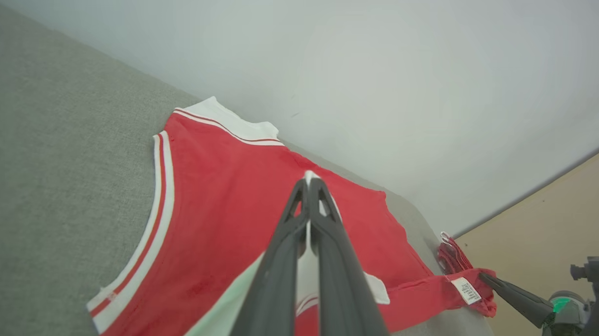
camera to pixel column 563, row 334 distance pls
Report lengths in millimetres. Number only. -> 263
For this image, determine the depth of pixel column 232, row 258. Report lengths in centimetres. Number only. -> 20.6
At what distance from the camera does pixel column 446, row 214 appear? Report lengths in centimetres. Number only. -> 105.0
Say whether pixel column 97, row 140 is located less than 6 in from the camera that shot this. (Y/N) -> N.
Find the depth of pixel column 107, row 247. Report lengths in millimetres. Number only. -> 153
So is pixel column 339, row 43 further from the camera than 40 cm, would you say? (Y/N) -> Y.
